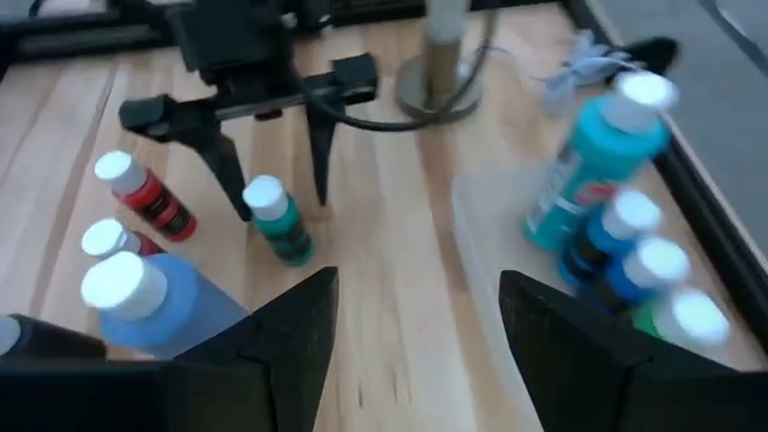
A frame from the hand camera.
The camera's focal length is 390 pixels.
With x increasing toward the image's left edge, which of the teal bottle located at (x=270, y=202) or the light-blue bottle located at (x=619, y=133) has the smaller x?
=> the light-blue bottle
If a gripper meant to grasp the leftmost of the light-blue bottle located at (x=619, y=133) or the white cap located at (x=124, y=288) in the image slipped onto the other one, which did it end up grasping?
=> the light-blue bottle
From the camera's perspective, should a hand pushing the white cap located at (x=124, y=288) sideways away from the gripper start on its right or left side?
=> right
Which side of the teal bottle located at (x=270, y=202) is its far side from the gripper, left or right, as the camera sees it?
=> left
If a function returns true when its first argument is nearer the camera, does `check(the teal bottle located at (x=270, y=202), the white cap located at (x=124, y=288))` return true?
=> no
